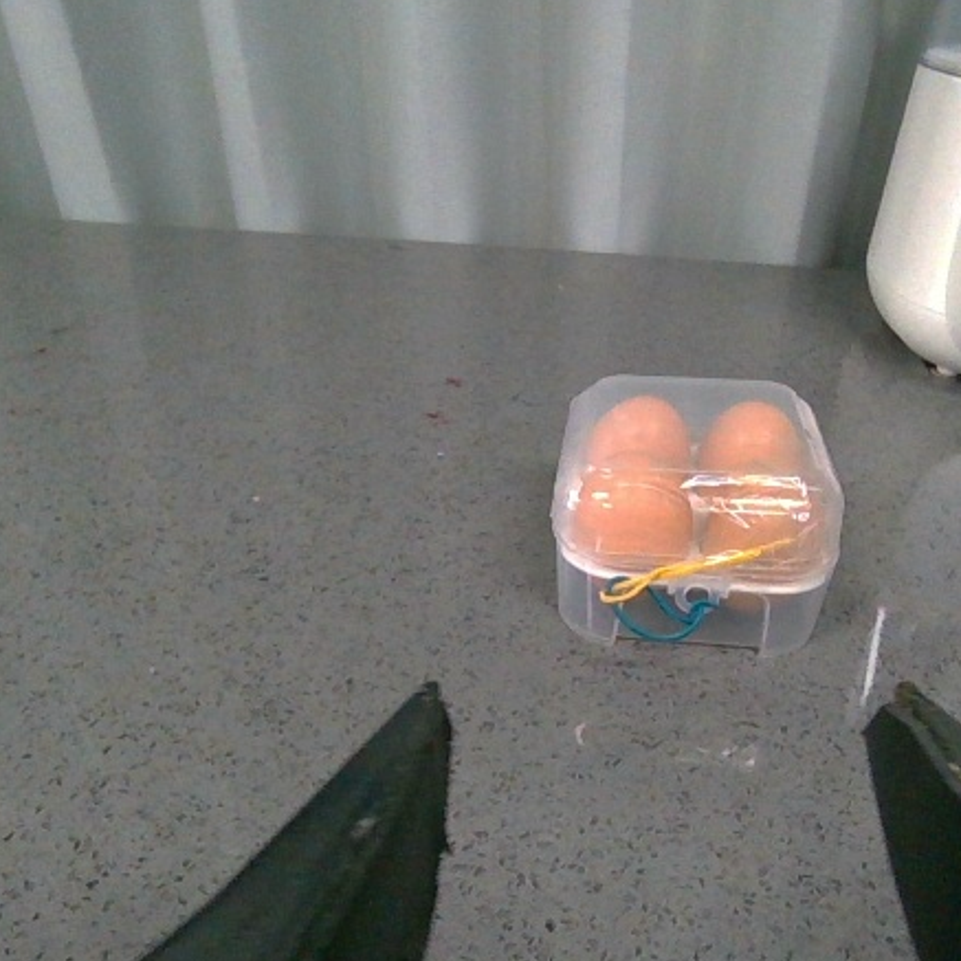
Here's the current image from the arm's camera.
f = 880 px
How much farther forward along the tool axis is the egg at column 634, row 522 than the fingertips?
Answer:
17.8 centimetres
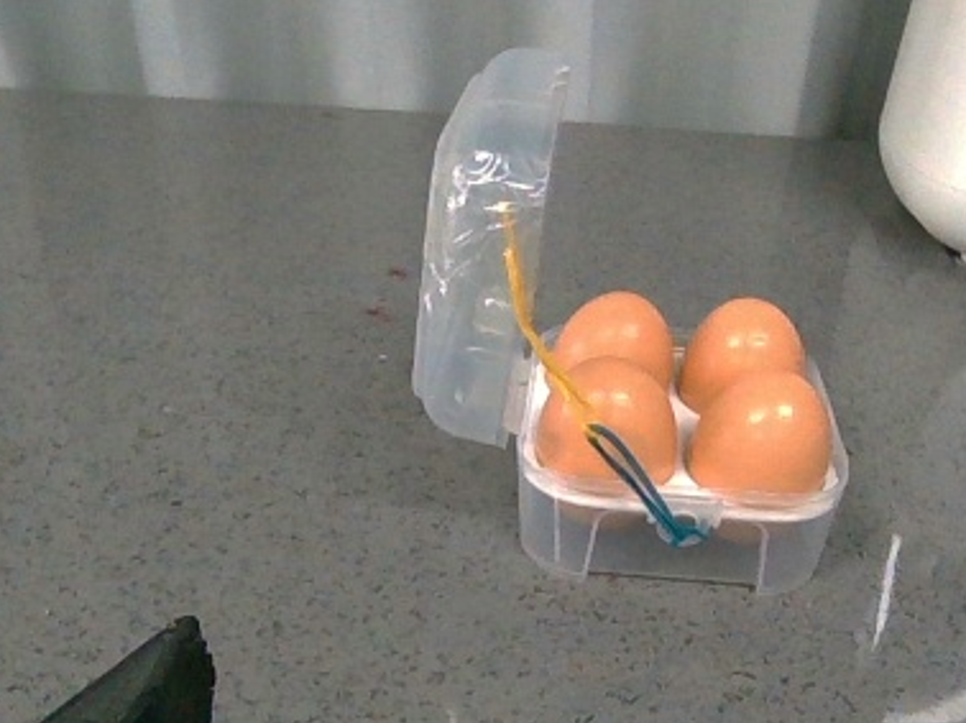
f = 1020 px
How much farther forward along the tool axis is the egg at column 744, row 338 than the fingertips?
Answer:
22.7 centimetres
